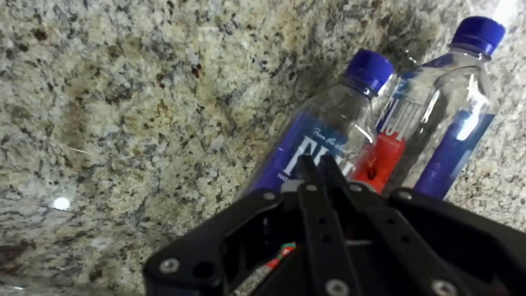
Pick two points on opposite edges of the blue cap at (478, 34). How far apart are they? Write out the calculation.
True size ~ 2.1 cm
Edge pixels: (475, 47), (484, 17)
Size in the image = sqrt((484 - 475)**2 + (47 - 17)**2) = 31 px
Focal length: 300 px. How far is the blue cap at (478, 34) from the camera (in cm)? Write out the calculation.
Distance = focal length * true size / size in the image = 300 * 2.1 / 31 = 20.3 cm
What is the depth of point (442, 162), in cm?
21.4
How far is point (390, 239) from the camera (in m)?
0.089
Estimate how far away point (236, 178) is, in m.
0.267
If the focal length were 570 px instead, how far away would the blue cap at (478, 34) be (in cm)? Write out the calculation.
Distance = focal length * true size / size in the image = 570 * 2.1 / 31 = 38.6 cm
